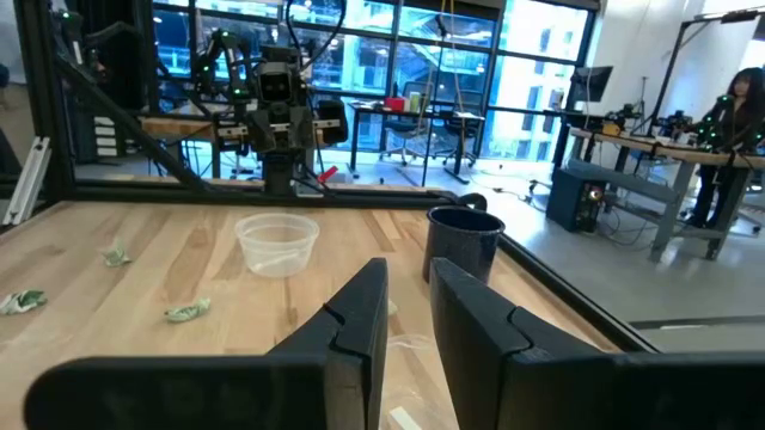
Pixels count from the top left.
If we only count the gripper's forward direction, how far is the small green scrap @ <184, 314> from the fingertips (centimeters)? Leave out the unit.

23.6

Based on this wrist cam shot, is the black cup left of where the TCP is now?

No.

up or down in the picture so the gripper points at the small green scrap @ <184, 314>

down

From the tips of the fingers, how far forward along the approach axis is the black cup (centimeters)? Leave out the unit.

33.0

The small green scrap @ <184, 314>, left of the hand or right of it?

left

